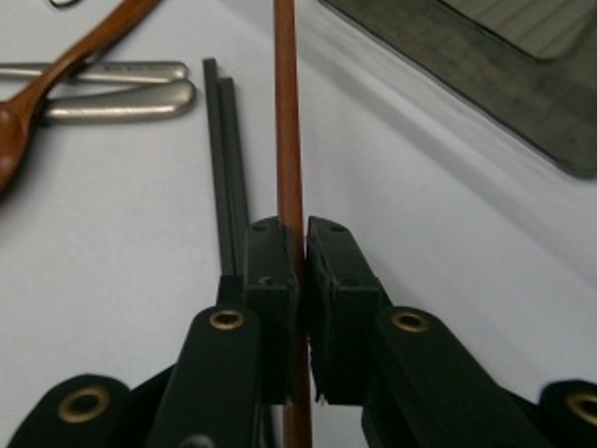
Relative to the camera, the point at (264,289) sits at a depth of 7 cm.
From where the picture was taken, the point at (30,291) is about 14 cm away.
The estimated depth of the point at (132,219) from the camera is 16 cm.
The vector from the point at (142,150) to the point at (270,57) has a length of 7 cm.
The depth of the point at (270,57) is 19 cm.
Straight-line distance, the point at (132,219) to the point at (431,63): 14 cm.
Measured point to point, the point at (328,181) and the point at (30,291) are 12 cm apart.
Looking through the camera, the point at (328,181) is about 16 cm away.
